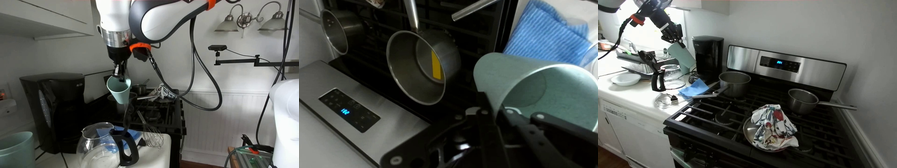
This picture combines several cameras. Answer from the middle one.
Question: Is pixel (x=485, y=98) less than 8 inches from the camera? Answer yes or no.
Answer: Yes.

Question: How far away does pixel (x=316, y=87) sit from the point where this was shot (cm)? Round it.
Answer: 77

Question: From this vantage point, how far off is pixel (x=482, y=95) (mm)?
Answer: 157

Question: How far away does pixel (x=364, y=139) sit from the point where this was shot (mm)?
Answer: 548

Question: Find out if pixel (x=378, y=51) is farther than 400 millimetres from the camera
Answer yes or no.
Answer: Yes.

